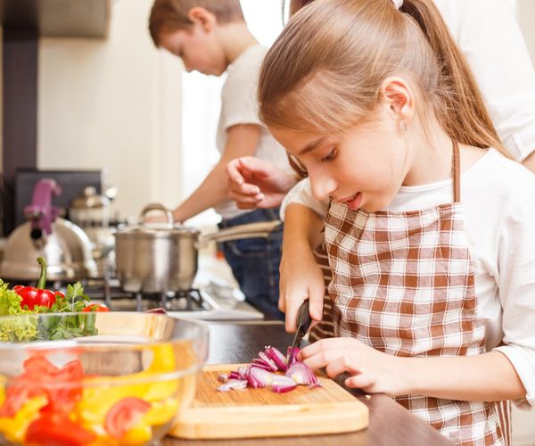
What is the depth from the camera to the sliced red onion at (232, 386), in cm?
77.4
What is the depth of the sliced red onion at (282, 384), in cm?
76.7
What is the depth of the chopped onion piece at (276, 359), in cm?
85.9
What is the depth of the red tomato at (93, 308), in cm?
92.1
